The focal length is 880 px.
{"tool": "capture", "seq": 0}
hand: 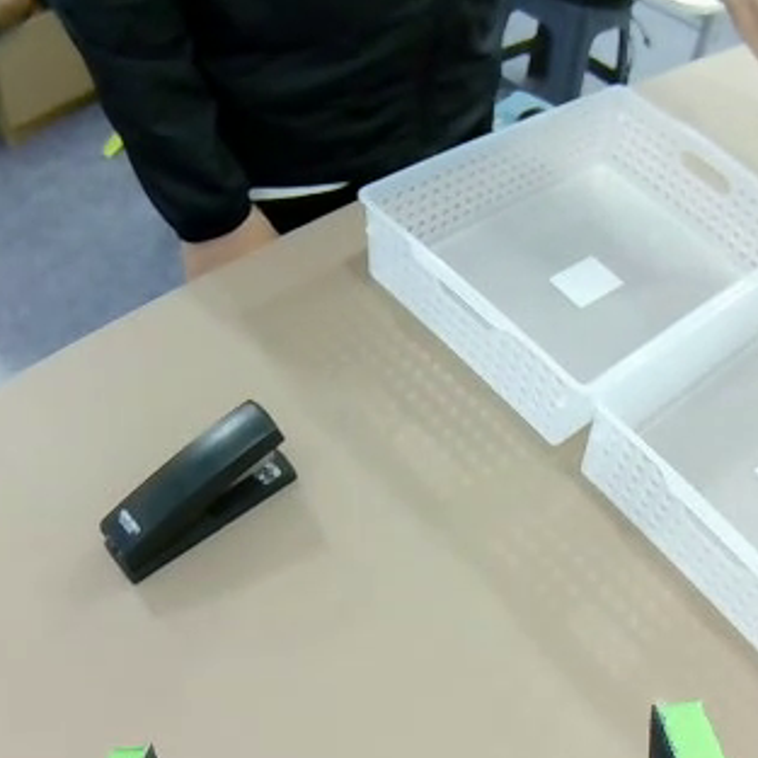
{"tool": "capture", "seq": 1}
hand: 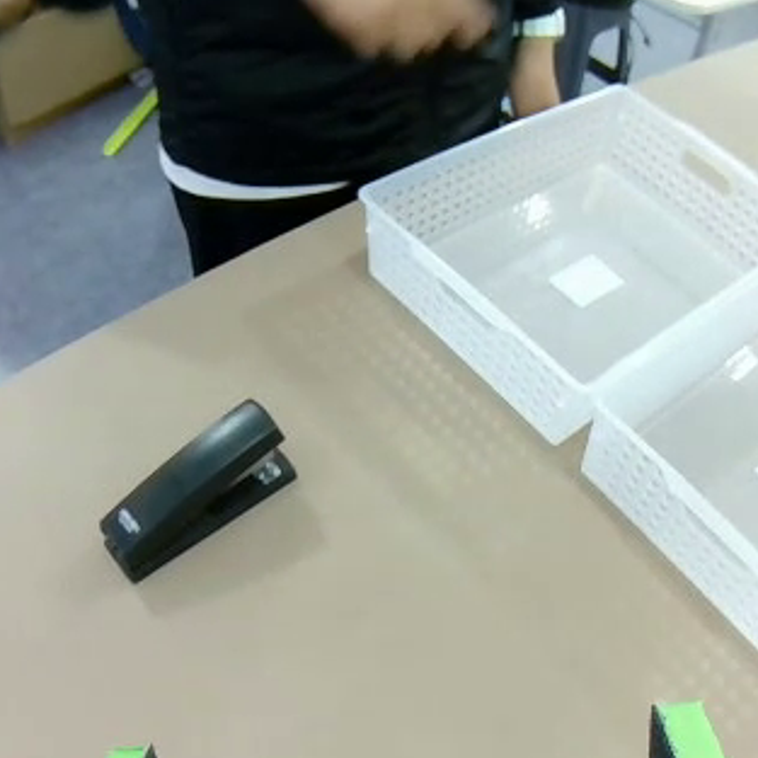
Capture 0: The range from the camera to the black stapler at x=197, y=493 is 475 mm.
